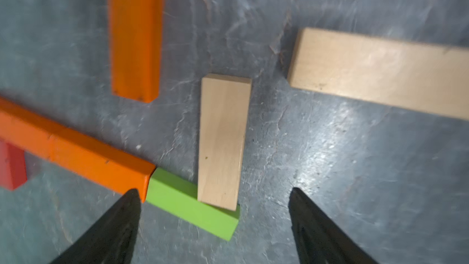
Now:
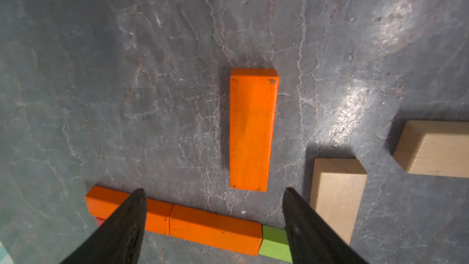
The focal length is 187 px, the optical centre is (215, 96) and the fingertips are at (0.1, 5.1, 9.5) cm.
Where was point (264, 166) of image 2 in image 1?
[146, 66]
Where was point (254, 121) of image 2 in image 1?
out of view
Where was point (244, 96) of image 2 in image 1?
out of view
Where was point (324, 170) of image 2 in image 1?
[208, 77]
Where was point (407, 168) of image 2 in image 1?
[290, 79]
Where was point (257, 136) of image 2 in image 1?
[137, 19]
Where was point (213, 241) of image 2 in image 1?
[98, 174]
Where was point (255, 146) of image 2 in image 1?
[135, 33]
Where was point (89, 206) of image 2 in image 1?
out of view
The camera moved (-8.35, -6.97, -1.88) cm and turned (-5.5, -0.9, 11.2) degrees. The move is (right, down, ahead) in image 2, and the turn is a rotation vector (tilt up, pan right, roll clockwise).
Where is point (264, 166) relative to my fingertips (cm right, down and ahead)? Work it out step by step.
In image 1: (146, 66)
Lens distortion: small
Without the rotation = (146, 66) rotated by (5.5, 0.9, -11.2) degrees = (142, 62)
Shift in x = 142 − 264 = -122 px
Pixels from centre = 142 − 215 = -73 px
Depth = (focal length × move right − pixels from centre × move ahead) / shift = (187 × (-8.35) − (-73) × (-1.88)) / (-122) = (-1561.45 − 137.24) / (-122) = -1698.69 / (-122) = 13.9 cm
Right of the camera ≈ 3.6 cm
Down from the camera ≈ 4.9 cm
Offset = (right, down, depth) − fingertips = (3.6, 4.9, 13.9) − (0.1, 5.1, 9.5) = (3.5, -0.2, 4.4) cm
Between the fingers? no
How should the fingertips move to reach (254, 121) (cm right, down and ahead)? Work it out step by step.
In image 1: out of view, so can't triangulate
Depth by eye ≈ 12.5 cm
Right of the camera = (x − centre x) × depth / focal length = (254 − 215) × 12.5 / 187 = 2.6 cm
Down from the camera = (y − centre y) × depth / focal length = (121 − 96) × 12.5 / 187 = 1.7 cm
Offset = (right, down, depth) − fingertips = (2.6, 1.7, 12.5) − (0.1, 5.1, 9.5) = (2.5, -3.4, 3.0) cm
Between the fingers? no
